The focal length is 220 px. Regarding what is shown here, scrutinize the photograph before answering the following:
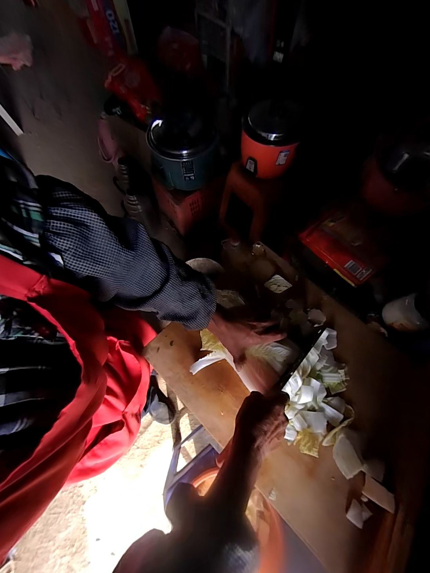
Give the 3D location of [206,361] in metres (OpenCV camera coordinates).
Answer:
(-0.017, 0.155, 0.453)

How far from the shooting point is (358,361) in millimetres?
455

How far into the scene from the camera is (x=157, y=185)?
4.429 feet

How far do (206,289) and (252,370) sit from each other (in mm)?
183

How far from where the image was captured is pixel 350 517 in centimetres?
37.2

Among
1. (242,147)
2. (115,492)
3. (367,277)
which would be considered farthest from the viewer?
(115,492)

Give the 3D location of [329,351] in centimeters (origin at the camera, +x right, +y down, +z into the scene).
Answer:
(23.9, 13.6, 46.1)

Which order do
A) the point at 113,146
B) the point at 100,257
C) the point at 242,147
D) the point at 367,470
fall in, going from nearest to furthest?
1. the point at 100,257
2. the point at 367,470
3. the point at 242,147
4. the point at 113,146

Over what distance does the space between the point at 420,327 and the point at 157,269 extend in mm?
543

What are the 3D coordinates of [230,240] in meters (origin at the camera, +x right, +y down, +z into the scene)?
(0.078, -0.235, 1.131)

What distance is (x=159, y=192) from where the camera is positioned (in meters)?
1.382

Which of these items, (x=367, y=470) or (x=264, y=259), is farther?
(x=264, y=259)

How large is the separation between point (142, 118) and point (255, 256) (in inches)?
50.66

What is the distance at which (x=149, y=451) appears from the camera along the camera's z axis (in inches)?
43.04

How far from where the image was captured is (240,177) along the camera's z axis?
3.524ft

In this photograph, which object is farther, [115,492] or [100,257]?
[115,492]

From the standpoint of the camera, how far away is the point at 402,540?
338mm

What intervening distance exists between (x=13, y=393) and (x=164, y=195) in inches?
52.61

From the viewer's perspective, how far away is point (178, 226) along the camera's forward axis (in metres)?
1.508

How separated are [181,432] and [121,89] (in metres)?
1.869

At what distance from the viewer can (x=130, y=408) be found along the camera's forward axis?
405 mm

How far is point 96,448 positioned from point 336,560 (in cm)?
43.2

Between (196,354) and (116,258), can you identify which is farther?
(196,354)
